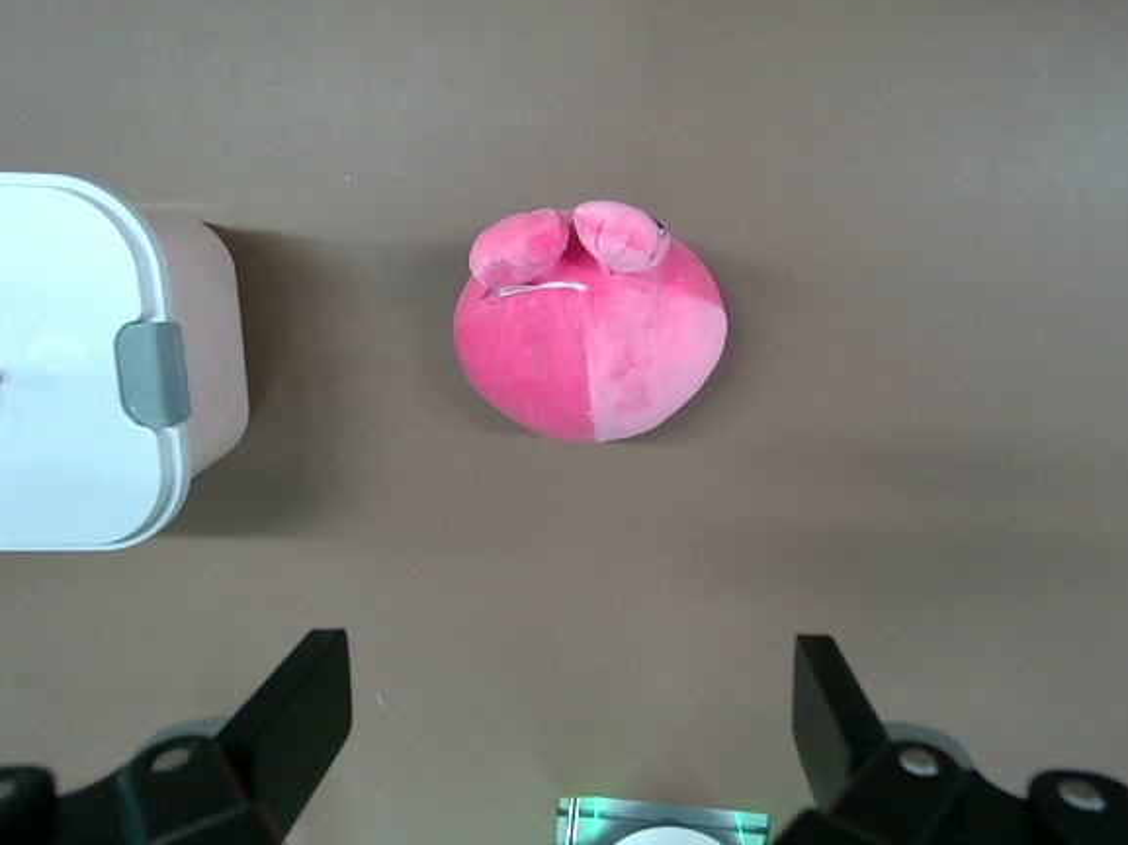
1. After the wrist spins the camera 180 degrees about its viewing axis, where does the box seen at (71, 355) appear, right or left?
Right.
2. With the camera held level facing north, which way from centre lies the box seen at (71, 355), west or east?
West.
